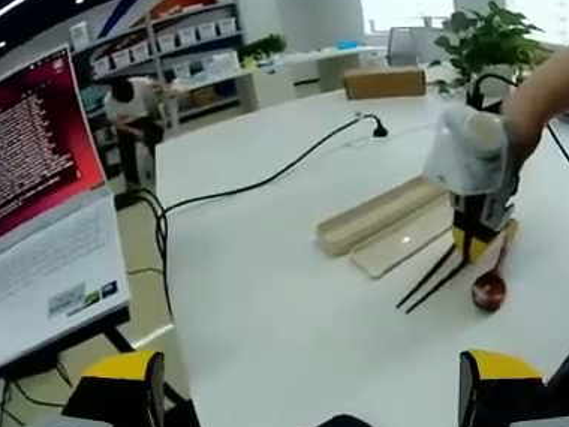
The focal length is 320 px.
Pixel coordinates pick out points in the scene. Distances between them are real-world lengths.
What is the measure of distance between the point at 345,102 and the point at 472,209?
0.85 metres

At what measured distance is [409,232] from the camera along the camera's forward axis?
0.41 m

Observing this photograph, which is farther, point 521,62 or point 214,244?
point 521,62

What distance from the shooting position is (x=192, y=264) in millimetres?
455

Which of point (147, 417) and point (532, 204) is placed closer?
point (147, 417)

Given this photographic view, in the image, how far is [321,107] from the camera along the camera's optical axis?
106.2 cm

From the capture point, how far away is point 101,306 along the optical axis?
242 mm

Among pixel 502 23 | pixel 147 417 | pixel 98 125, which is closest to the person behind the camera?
pixel 147 417

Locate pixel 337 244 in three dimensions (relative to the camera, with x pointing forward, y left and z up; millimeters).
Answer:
(403, -68, -41)

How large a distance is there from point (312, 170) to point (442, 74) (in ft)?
2.54

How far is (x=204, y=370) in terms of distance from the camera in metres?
0.30

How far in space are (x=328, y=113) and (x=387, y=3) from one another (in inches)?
138.41

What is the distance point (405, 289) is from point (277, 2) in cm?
595.9

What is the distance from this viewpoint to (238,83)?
329.1 centimetres

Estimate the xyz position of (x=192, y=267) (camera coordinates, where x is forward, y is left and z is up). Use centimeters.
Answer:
(45.0, 13.7, -7.9)

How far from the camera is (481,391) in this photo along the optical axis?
70 millimetres

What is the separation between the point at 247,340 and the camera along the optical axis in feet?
1.05

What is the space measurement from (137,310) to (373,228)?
1.58m

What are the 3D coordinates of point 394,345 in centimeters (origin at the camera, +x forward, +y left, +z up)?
(27.6, -10.4, -12.9)

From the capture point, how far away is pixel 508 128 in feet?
0.75

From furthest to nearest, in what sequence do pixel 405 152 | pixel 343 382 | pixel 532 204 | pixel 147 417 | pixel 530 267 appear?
pixel 405 152, pixel 532 204, pixel 530 267, pixel 343 382, pixel 147 417

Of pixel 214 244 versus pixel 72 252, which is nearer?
pixel 72 252

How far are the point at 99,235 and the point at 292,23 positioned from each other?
19.280 feet
